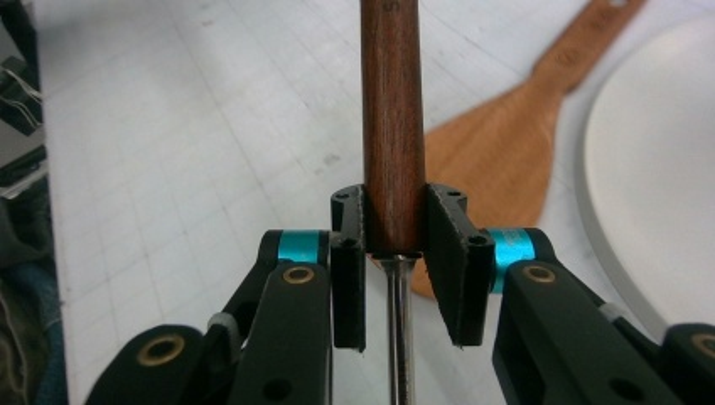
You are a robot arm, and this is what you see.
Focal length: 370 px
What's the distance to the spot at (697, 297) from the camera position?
roughly 0.12 m
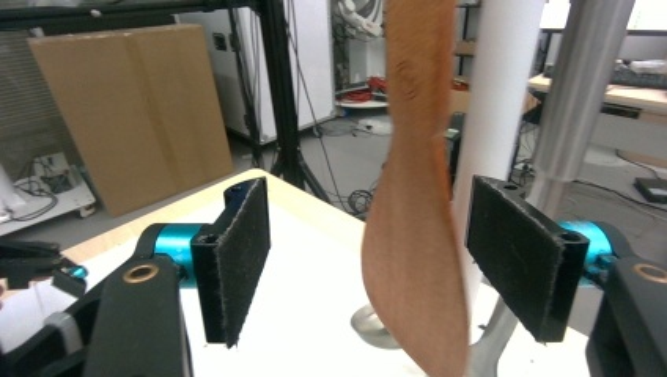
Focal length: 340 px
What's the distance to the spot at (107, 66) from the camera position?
roughly 1.60 m
